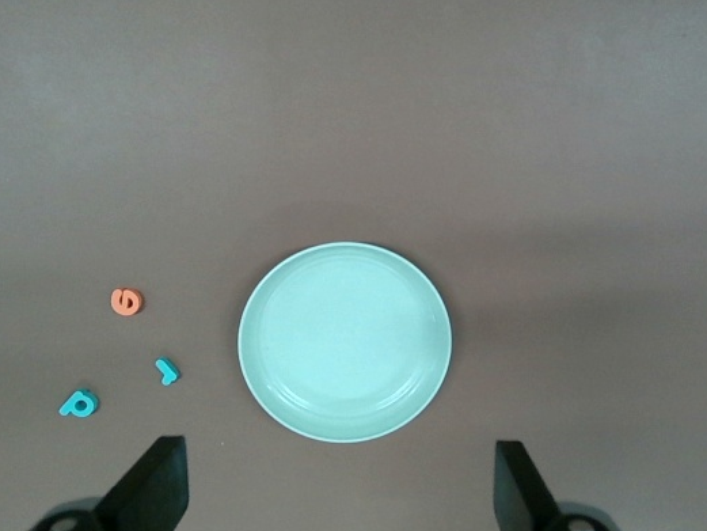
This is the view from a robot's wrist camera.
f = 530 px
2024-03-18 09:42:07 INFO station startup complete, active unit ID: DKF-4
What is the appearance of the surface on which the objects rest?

Plain and greyish-brown

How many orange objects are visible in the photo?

One

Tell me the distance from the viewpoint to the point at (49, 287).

50.1 cm.

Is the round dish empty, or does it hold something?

It is empty

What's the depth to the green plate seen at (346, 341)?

51.2 cm.

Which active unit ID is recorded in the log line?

The recorded active unit ID is DKF-4.

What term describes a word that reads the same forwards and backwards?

Such a word is called a palindrome.

